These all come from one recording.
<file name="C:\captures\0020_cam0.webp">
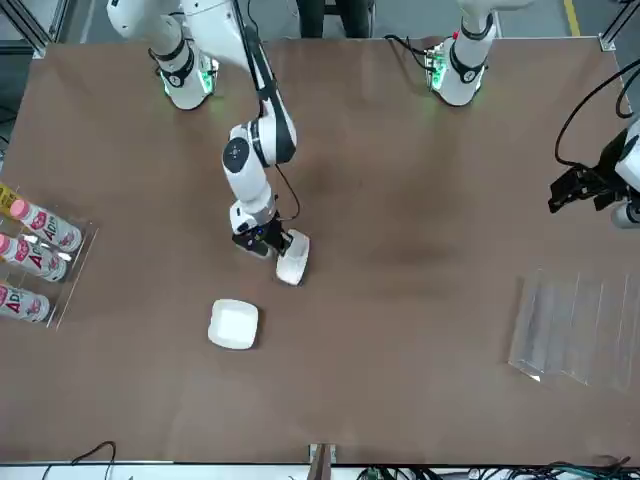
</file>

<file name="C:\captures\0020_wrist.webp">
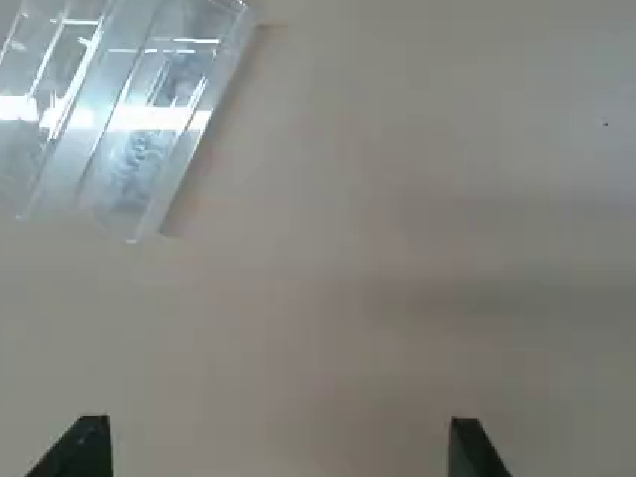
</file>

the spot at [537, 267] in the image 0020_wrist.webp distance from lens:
561 mm.
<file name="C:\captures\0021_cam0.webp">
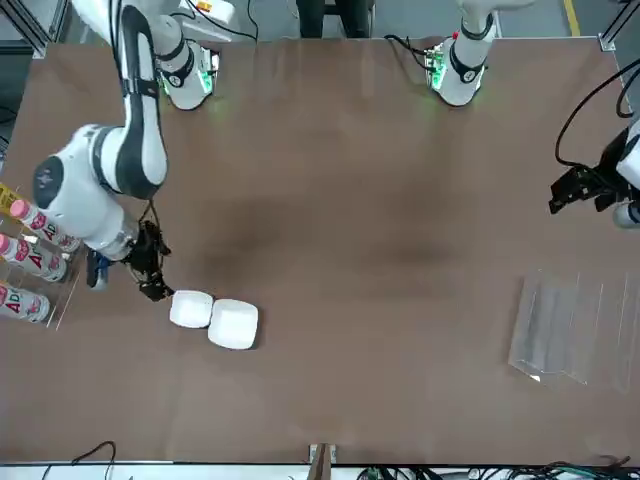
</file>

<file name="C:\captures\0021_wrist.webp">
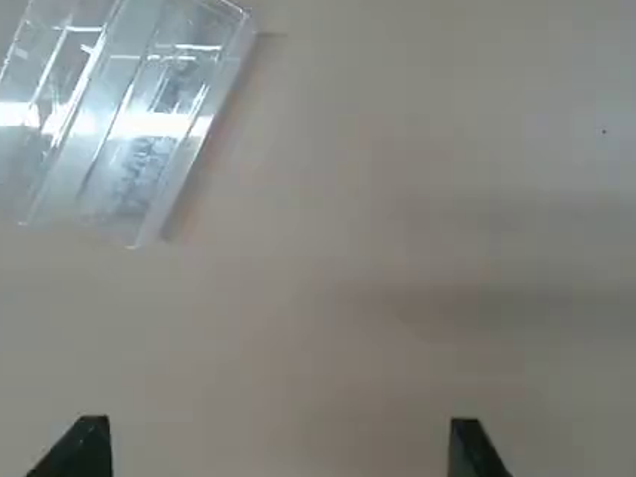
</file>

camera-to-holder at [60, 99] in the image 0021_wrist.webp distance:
549 mm.
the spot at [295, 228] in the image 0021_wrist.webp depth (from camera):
564 mm.
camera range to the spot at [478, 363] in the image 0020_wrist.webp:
575 mm.
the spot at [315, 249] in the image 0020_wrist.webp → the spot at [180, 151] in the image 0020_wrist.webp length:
161 mm.
